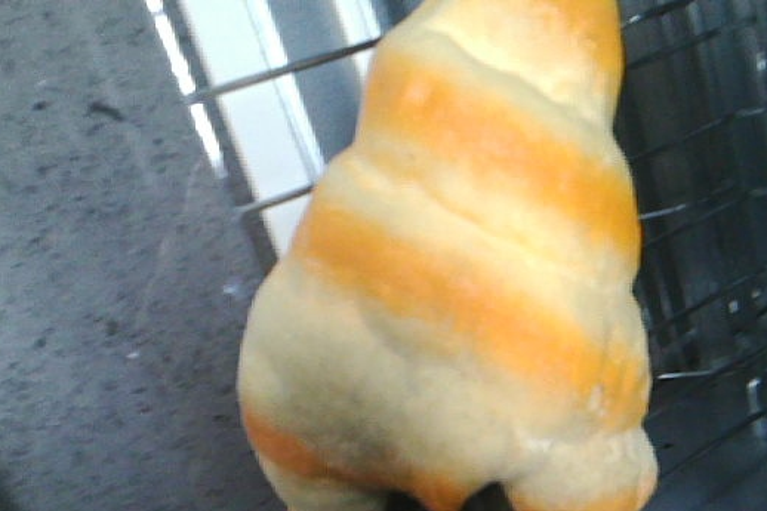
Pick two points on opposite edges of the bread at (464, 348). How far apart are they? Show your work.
True span ≈ 6.5 cm
Edges: (240, 364), (643, 337)
Span in pixels = √((643 − 240)² + (364 − 337)²) = 404 px
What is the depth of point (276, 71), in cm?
19.5
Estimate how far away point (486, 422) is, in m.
0.103
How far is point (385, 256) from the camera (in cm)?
10.5
